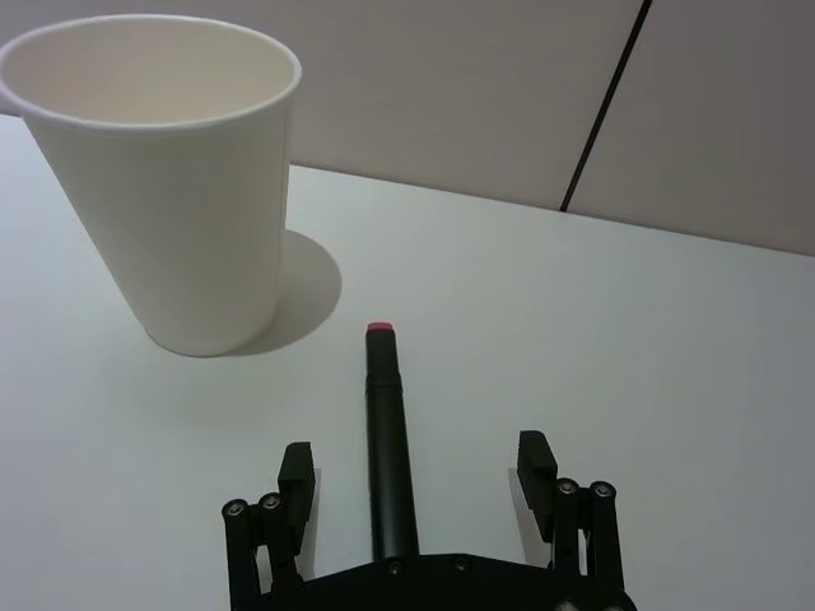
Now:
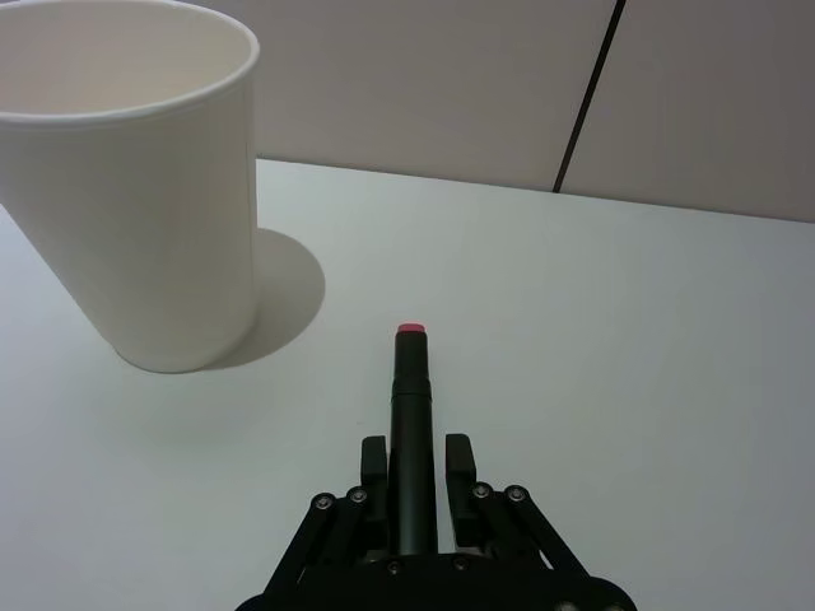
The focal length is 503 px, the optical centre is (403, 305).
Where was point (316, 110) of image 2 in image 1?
[341, 121]
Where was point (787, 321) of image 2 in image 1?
[773, 343]
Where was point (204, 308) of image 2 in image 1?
[232, 299]
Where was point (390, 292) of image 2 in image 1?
[401, 294]
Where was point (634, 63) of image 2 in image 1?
[641, 94]
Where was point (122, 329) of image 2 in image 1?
[158, 313]
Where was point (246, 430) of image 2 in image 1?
[264, 412]
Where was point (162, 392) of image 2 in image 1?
[188, 374]
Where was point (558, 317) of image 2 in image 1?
[557, 327]
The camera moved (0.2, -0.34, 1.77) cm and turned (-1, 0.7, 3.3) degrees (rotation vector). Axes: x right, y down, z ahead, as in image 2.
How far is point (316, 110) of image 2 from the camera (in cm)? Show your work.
Match in image 1: (341, 121)
Lens distortion: small
Corrected for the turn = (341, 121) rotated by (1, -0.7, -3.3) degrees = (323, 115)
Shift in x = 323 − 316 = 7 px, too small to triangulate
Estimated depth ≈ 29.1 cm
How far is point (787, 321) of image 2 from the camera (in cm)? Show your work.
Match in image 1: (773, 343)
Lens distortion: small
Corrected for the turn = (773, 343) rotated by (1, -0.7, -3.3) degrees = (765, 313)
Shift in x = 765 − 787 = -22 px
Pixels from centre = 765 − 403 = 362 px
Depth = (focal length × move right − pixels from centre × move ahead) / shift = (503 × 0.2 − 362 × 1.77) / (-22) = (100.6 − 640.74) / (-22) = -540.14 / (-22) = 24.6 cm
